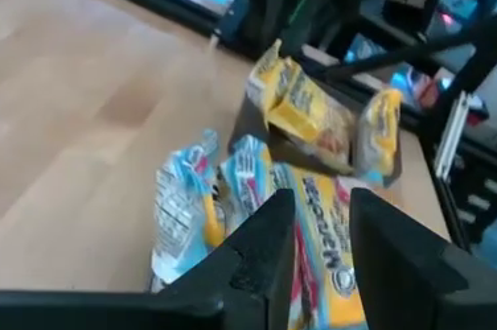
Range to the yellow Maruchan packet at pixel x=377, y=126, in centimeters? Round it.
Around 50 centimeters.

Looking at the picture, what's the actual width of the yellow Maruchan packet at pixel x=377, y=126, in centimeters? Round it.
Around 5 centimeters.

